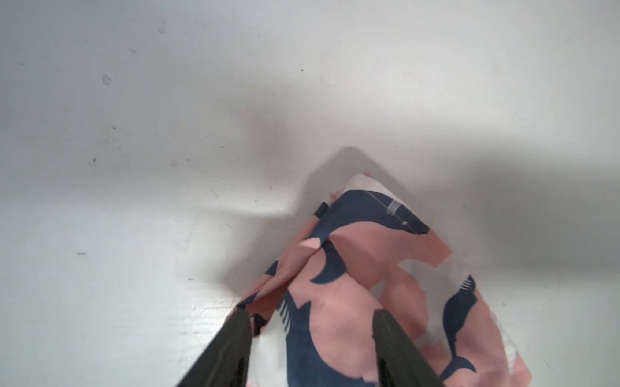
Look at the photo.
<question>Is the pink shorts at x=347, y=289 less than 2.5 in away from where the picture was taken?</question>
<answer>No</answer>
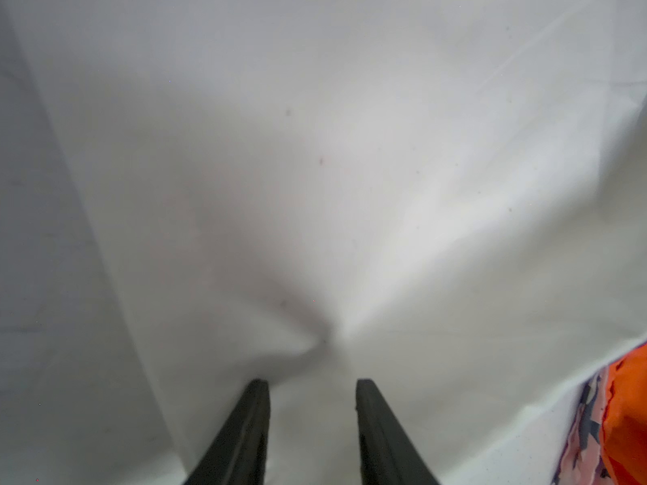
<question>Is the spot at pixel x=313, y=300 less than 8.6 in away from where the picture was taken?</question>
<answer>Yes</answer>
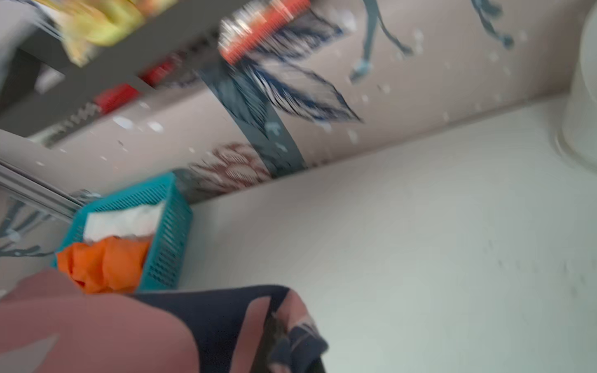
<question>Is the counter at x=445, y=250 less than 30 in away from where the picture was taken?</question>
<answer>Yes</answer>
